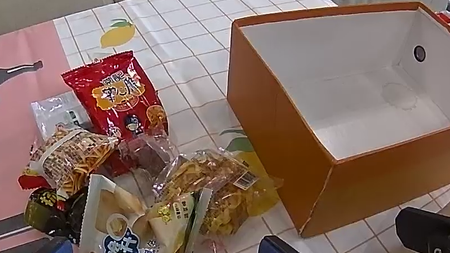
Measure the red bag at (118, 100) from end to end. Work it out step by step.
True size ≈ 9.6 cm
Edge pixels: (95, 60), (138, 134)
Size in the image = √((138 - 95)² + (134 - 60)²) = 86 px
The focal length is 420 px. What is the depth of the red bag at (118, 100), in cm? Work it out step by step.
Depth = focal length × true size / size in the image = 420 × 9.6 / 86 = 46.9 cm
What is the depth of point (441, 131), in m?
0.315
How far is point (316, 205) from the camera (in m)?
0.337
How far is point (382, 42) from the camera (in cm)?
51.1
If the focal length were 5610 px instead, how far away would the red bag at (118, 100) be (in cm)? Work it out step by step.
Depth = focal length × true size / size in the image = 5610 × 9.6 / 86 = 626.2 cm
